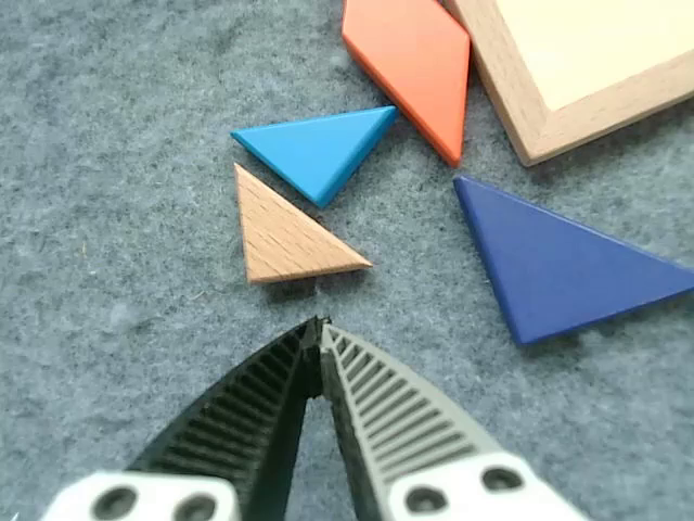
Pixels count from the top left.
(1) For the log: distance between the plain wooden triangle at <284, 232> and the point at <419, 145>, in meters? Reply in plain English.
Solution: The real-world distance between the plain wooden triangle at <284, 232> and the point at <419, 145> is approximately 0.046 m.
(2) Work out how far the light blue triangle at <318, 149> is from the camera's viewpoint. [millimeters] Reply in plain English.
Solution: The distance between the lens and the light blue triangle at <318, 149> is 134 mm.
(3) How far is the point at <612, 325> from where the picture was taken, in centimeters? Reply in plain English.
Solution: The distance from the camera to the point at <612, 325> is 12.7 cm.
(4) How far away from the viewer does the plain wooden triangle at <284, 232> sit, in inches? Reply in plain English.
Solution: The plain wooden triangle at <284, 232> lies at roughly 5.2 in from the camera.
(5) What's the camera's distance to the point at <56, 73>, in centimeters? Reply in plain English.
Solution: The camera sees the point at <56, 73> at a depth of 16.0 cm.
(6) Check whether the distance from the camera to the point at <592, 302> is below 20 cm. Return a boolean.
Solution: True
